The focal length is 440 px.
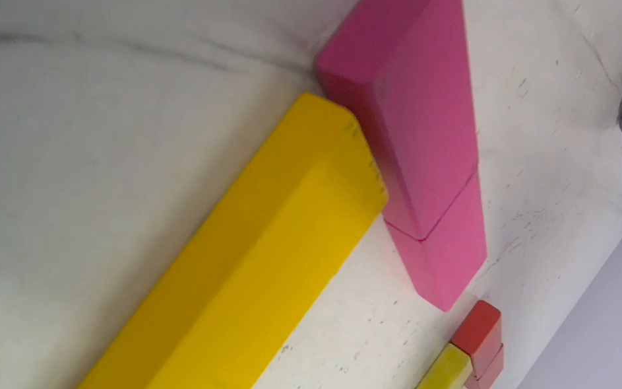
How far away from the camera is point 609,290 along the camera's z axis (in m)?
0.660

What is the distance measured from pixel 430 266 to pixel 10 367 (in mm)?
112

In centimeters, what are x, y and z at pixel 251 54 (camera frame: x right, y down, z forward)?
(-1.0, -2.2, 8.0)

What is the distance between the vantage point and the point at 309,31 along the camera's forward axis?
0.087m

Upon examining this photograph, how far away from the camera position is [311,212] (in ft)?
0.289

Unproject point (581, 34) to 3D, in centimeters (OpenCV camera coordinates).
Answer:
(10.6, -5.7, 19.0)

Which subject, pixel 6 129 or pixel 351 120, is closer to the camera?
pixel 6 129

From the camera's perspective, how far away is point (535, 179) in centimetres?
23.2

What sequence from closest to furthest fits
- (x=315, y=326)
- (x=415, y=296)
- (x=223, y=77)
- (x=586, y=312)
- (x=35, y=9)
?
(x=35, y=9) < (x=223, y=77) < (x=315, y=326) < (x=415, y=296) < (x=586, y=312)

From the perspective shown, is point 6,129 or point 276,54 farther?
point 276,54

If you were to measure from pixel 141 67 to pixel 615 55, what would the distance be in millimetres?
247

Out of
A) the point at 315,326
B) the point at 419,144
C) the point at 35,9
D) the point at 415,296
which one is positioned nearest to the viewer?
the point at 35,9

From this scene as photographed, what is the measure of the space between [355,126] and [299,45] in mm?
17

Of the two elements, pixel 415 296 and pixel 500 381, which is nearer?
pixel 415 296

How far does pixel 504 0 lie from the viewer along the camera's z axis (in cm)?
13.5

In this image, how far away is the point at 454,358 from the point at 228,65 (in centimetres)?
21.8

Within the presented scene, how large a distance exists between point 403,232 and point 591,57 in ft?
0.465

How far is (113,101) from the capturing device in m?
0.066

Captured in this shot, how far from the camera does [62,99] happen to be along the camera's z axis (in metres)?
0.061

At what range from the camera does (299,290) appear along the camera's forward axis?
9.4 cm

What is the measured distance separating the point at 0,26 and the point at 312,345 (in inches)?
4.33

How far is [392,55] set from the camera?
86mm

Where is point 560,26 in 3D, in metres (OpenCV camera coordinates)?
(0.087, -0.054, 0.171)
